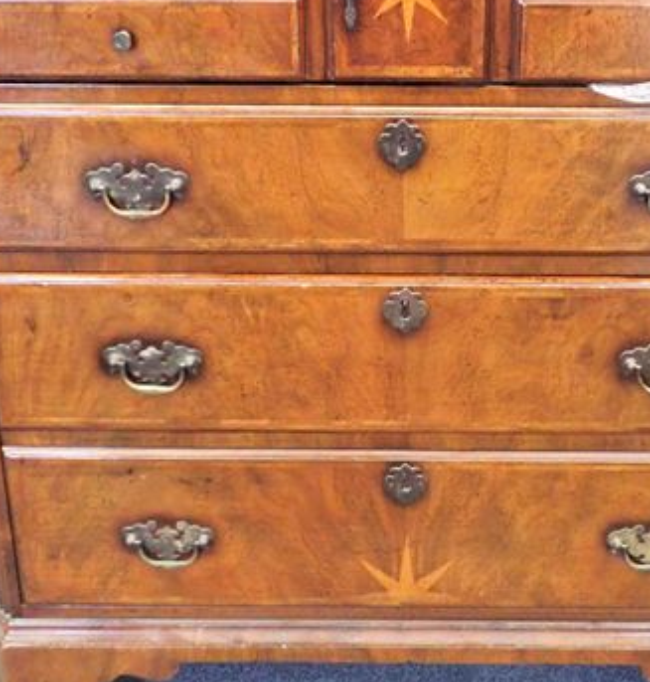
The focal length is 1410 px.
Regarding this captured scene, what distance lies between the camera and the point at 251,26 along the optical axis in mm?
1286

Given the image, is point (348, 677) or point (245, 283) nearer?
point (245, 283)

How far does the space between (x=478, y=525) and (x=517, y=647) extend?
0.15 metres

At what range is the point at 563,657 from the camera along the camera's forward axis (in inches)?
61.6

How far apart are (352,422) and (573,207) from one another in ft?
1.07

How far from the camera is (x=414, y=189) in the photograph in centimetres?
135

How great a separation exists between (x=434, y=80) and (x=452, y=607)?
600 mm

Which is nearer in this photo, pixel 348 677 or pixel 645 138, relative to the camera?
pixel 645 138

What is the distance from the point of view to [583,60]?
4.21 feet

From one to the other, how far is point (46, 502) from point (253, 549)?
0.23 meters

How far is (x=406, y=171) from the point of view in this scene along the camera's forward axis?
134 cm

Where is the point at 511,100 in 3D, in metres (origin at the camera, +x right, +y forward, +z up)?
(0.18, 1.31, 0.23)

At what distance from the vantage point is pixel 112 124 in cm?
134

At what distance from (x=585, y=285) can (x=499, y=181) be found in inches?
5.5

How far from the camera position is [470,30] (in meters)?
1.27

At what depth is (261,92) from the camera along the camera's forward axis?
1323 millimetres

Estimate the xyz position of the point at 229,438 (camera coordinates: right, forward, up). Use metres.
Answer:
(-0.10, 1.50, -0.10)

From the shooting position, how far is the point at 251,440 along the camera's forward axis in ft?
4.91

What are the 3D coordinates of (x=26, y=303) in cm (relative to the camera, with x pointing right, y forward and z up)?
(-30, 143, 4)

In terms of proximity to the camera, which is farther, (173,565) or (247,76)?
(173,565)

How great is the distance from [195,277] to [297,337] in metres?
0.12
